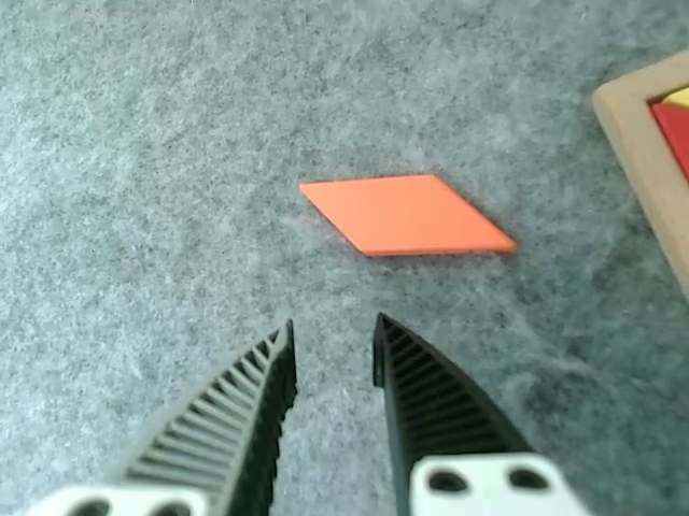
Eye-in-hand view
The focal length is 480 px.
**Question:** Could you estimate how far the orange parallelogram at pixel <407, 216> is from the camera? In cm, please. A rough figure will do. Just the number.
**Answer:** 15

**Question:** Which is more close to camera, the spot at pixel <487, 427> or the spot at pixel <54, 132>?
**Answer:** spot at pixel <487, 427>

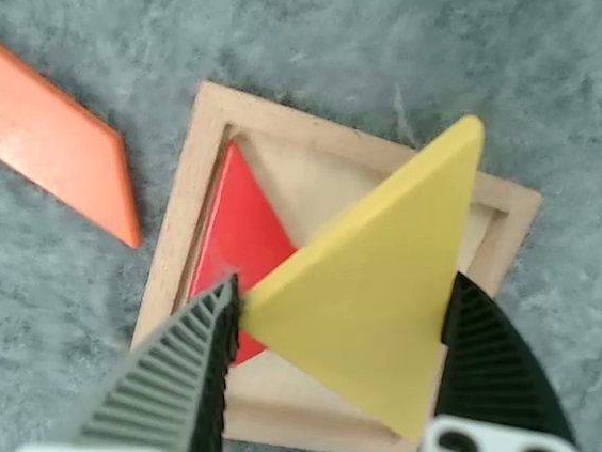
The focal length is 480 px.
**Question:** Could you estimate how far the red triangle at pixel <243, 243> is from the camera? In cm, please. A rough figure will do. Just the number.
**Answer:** 16

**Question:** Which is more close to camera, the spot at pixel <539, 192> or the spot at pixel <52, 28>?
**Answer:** spot at pixel <52, 28>

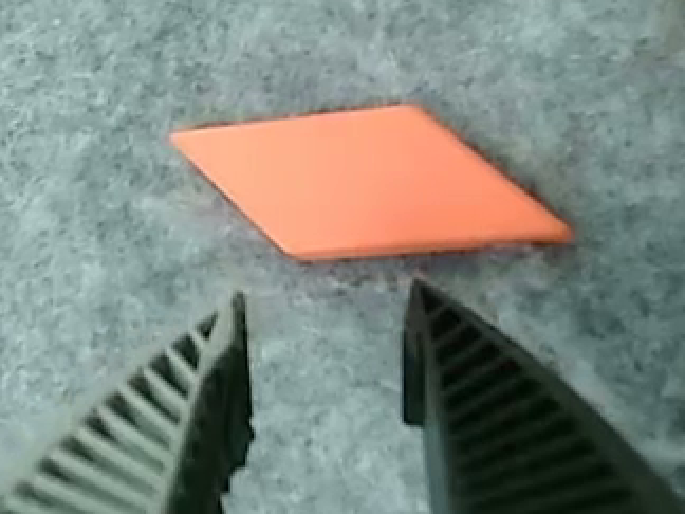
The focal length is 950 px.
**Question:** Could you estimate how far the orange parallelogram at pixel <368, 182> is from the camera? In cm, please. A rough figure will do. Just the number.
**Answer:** 16

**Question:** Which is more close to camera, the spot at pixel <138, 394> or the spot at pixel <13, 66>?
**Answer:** spot at pixel <138, 394>

